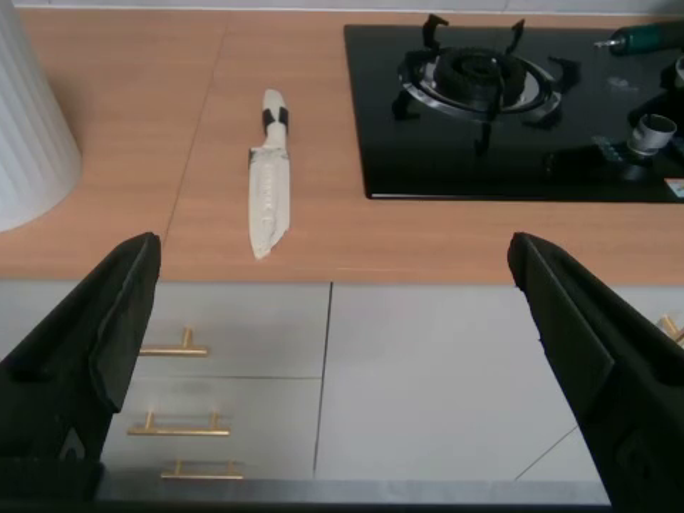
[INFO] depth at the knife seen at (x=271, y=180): 0.486 m
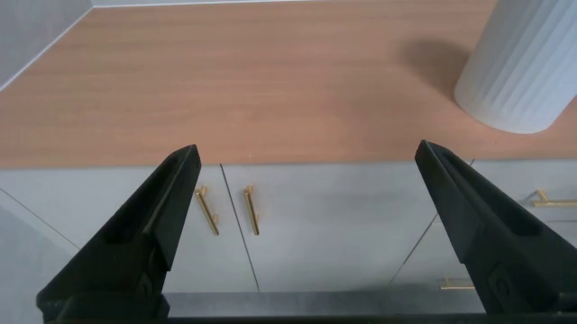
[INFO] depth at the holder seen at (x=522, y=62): 0.385 m
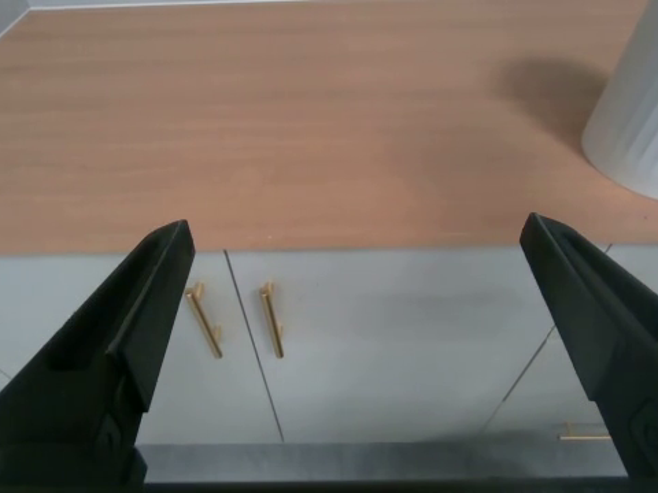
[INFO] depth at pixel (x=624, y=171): 0.457 m
